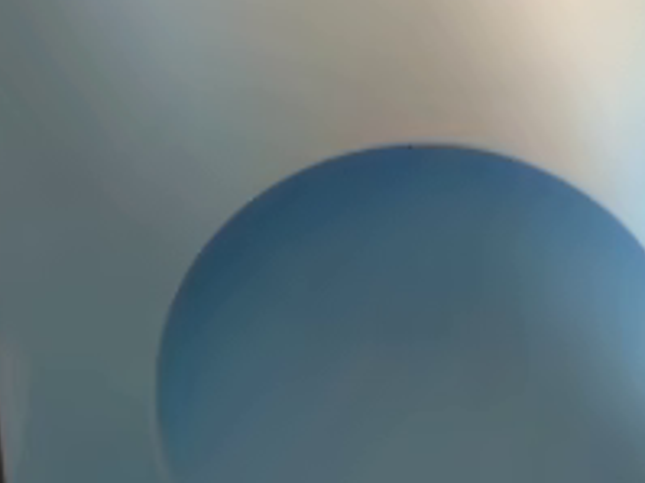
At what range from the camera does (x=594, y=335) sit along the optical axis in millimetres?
76

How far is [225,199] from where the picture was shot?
0.251 feet

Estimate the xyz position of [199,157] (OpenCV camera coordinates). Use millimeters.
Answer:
(-9, -6, 76)

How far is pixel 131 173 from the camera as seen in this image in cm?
7.7

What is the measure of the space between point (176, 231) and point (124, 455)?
0.02m

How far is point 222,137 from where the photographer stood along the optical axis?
0.248 feet

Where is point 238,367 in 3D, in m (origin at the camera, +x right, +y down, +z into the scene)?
(-0.006, 0.010, 0.080)

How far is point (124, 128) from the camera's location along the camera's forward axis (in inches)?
3.00

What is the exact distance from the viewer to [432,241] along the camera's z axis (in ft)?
0.25

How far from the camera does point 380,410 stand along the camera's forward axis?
0.259ft

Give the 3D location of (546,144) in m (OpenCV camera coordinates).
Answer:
(0.016, -0.007, 0.073)

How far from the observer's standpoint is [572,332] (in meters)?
0.08

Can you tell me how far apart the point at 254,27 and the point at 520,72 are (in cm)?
1.8

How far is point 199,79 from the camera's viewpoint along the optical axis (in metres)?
0.07

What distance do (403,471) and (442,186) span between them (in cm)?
2.2
